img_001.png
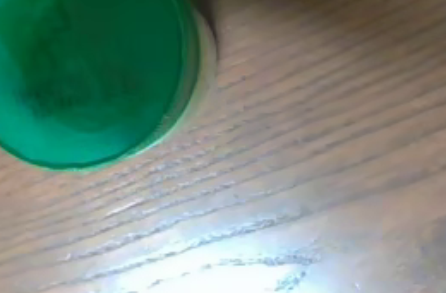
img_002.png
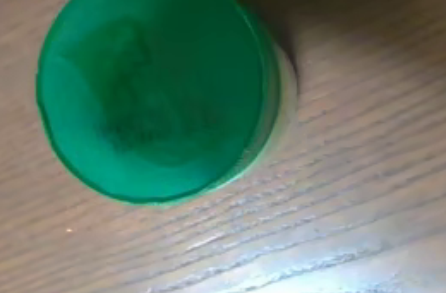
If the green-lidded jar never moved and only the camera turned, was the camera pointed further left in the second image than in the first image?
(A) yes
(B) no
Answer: (A) yes
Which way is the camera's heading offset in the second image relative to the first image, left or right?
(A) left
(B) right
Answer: (A) left
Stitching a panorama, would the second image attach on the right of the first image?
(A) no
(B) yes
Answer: (A) no
